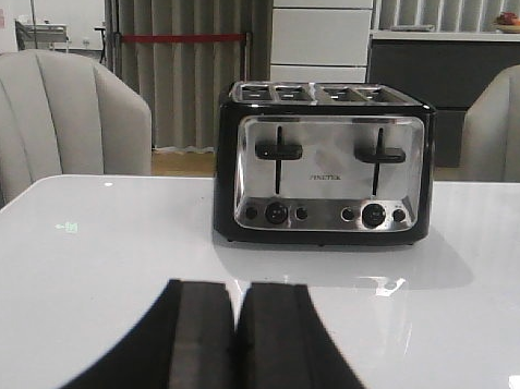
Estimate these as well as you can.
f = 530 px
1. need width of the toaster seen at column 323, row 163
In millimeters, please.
251 millimetres
